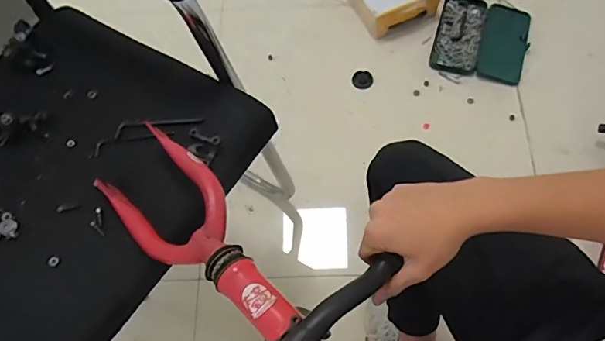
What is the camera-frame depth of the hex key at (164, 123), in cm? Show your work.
Edge pixels: (113, 137), (204, 119)
True size across the line of sight ≈ 12.8 cm
Apparent size = √((204 - 113)² + (137 - 119)²) = 93 px
Focal length ≈ 450 px
Distance = focal length · true size / apparent size = 450 · 12.8 / 93 = 61.9 cm
